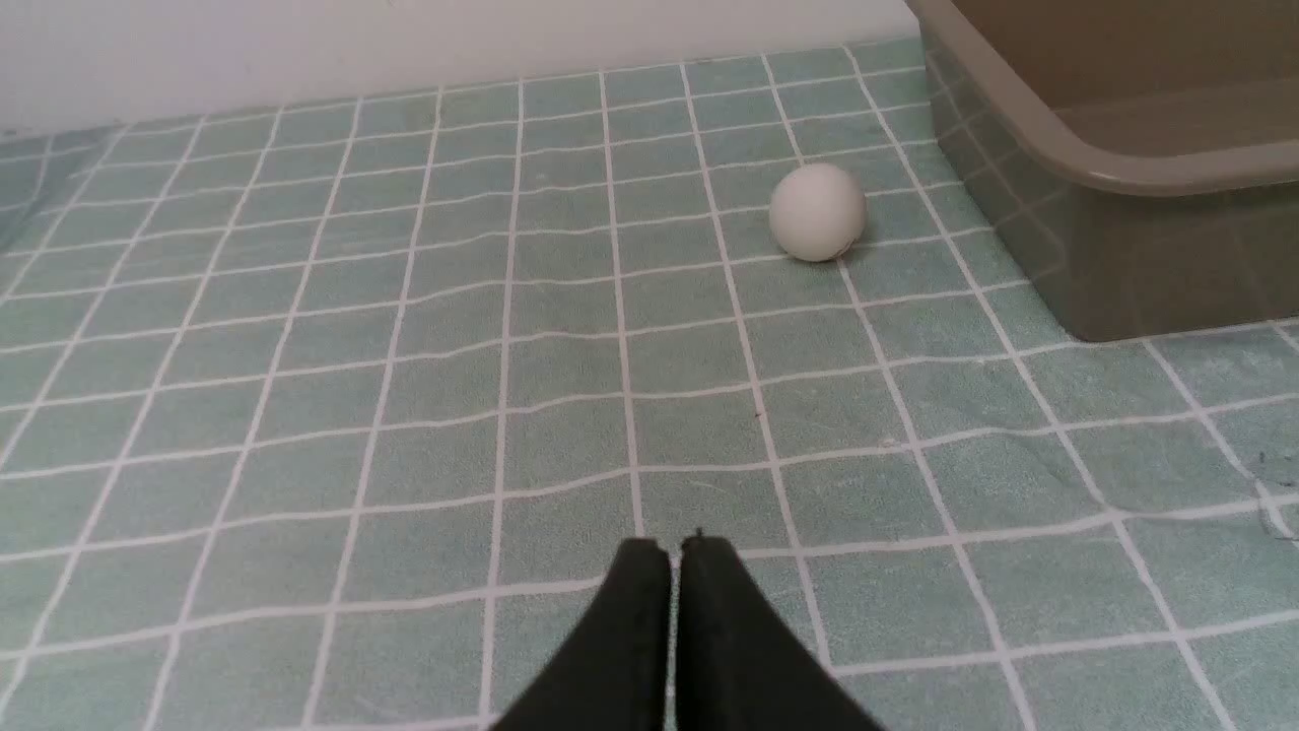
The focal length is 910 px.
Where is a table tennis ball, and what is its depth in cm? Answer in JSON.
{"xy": [818, 212], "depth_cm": 36.7}
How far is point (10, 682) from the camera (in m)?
0.261
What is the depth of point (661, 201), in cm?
42.9
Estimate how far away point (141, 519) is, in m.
0.304
